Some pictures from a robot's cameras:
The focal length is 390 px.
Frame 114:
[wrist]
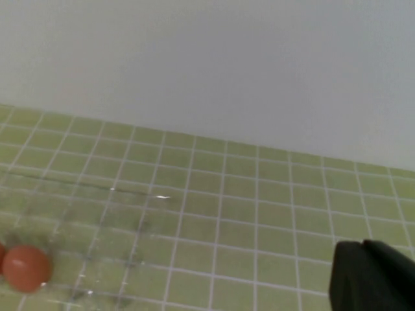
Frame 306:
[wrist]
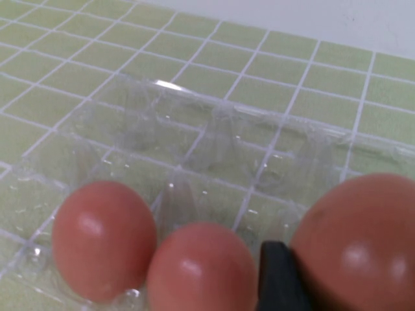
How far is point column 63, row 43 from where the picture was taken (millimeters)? The camera is 343 millimetres from point column 63, row 43.
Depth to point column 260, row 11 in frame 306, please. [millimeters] Its depth is about 360 millimetres.
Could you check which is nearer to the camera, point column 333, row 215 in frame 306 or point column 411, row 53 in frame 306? That's point column 333, row 215 in frame 306.
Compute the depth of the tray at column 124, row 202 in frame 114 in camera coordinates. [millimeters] Maybe 504 millimetres.
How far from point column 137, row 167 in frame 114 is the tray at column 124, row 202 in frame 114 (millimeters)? They're about 63 millimetres apart.
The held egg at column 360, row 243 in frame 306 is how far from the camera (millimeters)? The depth is 91 millimetres.
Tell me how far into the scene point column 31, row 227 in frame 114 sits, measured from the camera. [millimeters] Depth: 467 millimetres.
